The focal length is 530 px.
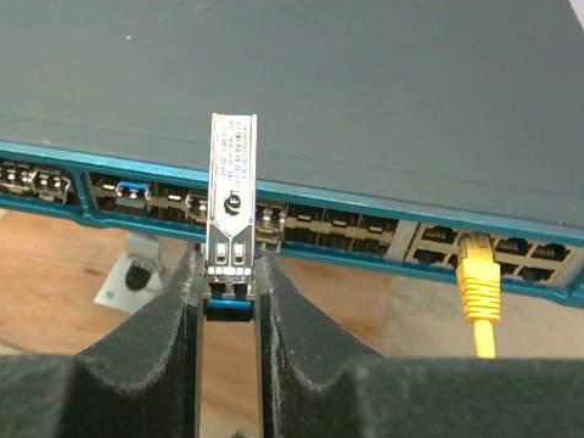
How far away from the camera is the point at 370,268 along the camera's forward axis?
0.225m

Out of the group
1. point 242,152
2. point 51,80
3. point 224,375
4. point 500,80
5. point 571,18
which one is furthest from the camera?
point 224,375

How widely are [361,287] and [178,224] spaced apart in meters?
0.311

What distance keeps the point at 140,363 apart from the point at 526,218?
0.531ft

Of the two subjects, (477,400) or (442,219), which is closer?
(477,400)

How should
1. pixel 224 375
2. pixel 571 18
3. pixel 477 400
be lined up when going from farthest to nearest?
pixel 224 375, pixel 571 18, pixel 477 400

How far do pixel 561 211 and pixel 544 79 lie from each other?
0.282 feet

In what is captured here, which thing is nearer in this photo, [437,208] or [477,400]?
[477,400]

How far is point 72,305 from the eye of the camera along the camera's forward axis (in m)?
0.502

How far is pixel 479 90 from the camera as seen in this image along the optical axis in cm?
24.8

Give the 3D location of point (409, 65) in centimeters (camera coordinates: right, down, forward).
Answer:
(5.5, -7.3, 25.7)

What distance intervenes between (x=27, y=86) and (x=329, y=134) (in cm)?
13.5

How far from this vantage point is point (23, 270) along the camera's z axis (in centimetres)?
53.2

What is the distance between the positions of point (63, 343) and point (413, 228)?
39.1 centimetres

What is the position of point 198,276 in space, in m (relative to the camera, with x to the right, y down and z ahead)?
(-0.024, 0.015, 0.135)

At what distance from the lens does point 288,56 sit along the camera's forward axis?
254mm

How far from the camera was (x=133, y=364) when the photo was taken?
7.6 cm

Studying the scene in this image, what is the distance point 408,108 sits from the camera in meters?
0.234

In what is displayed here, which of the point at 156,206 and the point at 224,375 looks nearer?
the point at 156,206

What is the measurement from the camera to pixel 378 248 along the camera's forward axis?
21.8 cm

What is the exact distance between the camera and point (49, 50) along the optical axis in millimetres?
241

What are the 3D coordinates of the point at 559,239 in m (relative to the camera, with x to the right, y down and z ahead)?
(0.093, 0.007, 0.196)
